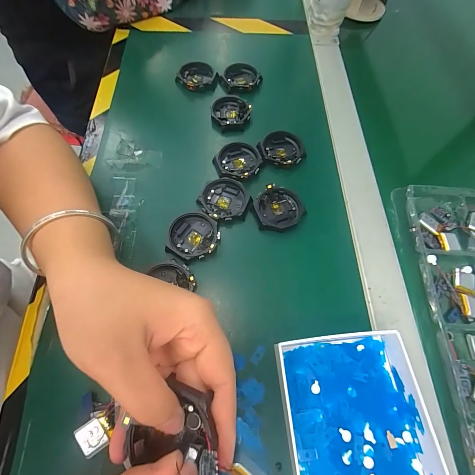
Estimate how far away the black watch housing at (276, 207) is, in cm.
27.5
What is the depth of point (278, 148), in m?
0.303
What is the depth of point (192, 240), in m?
0.254
